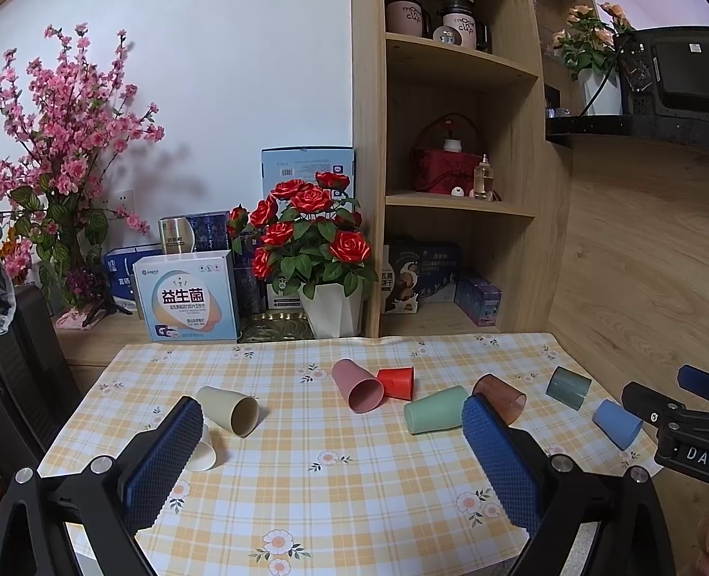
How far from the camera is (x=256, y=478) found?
398 millimetres

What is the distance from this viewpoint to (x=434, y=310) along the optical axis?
1.039 m

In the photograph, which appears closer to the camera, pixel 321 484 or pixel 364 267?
pixel 321 484

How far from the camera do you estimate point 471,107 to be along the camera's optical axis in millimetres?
911

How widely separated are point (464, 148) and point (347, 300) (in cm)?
63.2

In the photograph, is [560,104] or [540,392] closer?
[540,392]

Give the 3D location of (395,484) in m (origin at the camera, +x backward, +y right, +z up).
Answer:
(-0.405, 0.064, -0.284)

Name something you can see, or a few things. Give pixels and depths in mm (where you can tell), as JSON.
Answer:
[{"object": "black chair", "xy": [8, 376]}, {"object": "beige cup", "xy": [229, 410], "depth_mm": 450}]

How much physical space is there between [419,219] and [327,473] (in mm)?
843

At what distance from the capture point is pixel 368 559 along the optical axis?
287 millimetres

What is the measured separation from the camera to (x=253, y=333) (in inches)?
34.03

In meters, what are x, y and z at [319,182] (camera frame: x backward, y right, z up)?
(-0.678, -0.075, 0.232)

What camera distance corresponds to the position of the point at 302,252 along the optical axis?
2.067ft

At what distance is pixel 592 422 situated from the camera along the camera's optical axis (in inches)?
19.14

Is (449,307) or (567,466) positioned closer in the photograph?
(567,466)

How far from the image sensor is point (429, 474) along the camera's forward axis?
16.57 inches

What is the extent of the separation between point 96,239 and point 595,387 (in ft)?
5.252

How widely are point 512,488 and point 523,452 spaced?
11mm
